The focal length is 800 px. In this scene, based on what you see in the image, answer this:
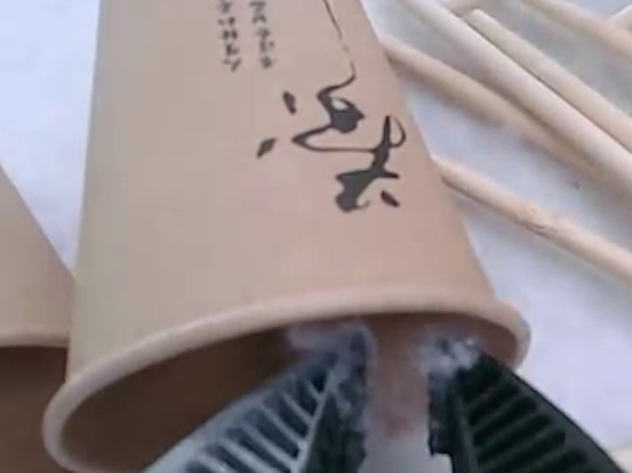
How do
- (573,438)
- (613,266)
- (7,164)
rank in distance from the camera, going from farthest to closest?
(7,164), (613,266), (573,438)

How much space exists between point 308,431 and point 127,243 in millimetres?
33

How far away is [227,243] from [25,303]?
0.173 ft

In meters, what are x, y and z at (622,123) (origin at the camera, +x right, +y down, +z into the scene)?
(0.053, -0.020, 0.135)

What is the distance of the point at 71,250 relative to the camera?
0.592ft

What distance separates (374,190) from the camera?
105 millimetres

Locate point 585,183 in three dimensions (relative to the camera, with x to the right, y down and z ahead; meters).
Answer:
(0.049, -0.010, 0.141)

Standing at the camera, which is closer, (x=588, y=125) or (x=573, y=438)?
(x=573, y=438)

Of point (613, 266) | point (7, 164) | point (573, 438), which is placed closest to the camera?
point (573, 438)

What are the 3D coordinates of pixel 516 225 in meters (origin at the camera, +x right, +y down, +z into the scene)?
(0.037, -0.002, 0.145)

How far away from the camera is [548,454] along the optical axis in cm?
9.2

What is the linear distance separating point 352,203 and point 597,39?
0.07 meters

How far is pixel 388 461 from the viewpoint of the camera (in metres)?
0.15

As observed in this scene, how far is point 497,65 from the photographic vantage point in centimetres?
14.8

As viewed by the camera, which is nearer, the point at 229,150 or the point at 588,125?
the point at 229,150

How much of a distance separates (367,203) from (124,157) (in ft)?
0.12

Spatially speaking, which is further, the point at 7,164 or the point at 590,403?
the point at 7,164

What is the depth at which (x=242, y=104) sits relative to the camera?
0.11 meters

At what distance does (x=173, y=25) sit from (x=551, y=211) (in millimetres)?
72

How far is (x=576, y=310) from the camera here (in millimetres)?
139

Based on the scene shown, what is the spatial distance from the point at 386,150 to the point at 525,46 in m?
0.05

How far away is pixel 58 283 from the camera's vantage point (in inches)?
5.87

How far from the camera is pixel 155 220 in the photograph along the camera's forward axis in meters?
0.10
